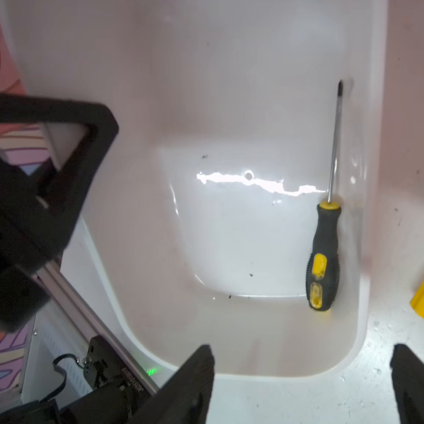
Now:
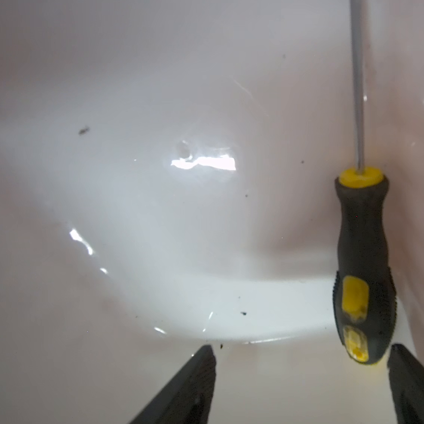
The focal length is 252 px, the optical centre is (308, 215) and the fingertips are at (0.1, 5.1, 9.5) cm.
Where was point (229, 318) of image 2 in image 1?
[240, 278]
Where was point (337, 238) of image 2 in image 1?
[314, 235]
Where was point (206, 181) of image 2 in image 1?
[254, 193]
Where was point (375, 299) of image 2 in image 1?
[329, 267]
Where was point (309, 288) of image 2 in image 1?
[294, 268]
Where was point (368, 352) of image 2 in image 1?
[322, 300]
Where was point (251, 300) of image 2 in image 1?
[258, 267]
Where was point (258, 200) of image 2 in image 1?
[278, 209]
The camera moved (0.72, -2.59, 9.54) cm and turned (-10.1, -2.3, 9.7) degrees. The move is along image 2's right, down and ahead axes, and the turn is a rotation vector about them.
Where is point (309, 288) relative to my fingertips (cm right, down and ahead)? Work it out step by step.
Match in image 1: (294, 268)
Lens distortion: small
Corrected for the turn = (294, 268) rotated by (10.1, 2.3, -9.7) degrees = (310, 224)
Parallax in y = 224 - 288 = -64 px
Pixels from centre = 224 - 215 = 9 px
Depth = (focal length · move down - pixels from centre · move ahead) / parallax = (252 · (-2.59) - 9 · 9.54) / (-64) = (-652.68 - 85.86) / (-64) = -738.54 / (-64) = 11.5 cm
Right of the camera ≈ 0.0 cm
Down from the camera ≈ 3.1 cm
Offset = (right, down, depth) - fingertips = (0.0, 3.1, 11.5) - (0.1, 5.1, 9.5) = (-0.1, -2.0, 2.0) cm
Between the fingers? no
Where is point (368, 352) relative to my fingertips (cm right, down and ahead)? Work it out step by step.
Match in image 1: (322, 300)
Lens distortion: small
Corrected for the turn = (322, 300) rotated by (10.1, 2.3, -9.7) degrees = (341, 249)
Parallax in y = 249 - 352 = -103 px
Pixels from centre = 249 - 215 = 34 px
Depth = (focal length · move down - pixels from centre · move ahead) / parallax = (252 · (-2.59) - 34 · 9.54) / (-103) = (-652.68 - 324.36) / (-103) = -977.04 / (-103) = 9.5 cm
Right of the camera ≈ 2.3 cm
Down from the camera ≈ 4.8 cm
Offset = (right, down, depth) - fingertips = (2.3, 4.8, 9.5) - (0.1, 5.1, 9.5) = (2.2, -0.3, 0.0) cm
Between the fingers? maybe
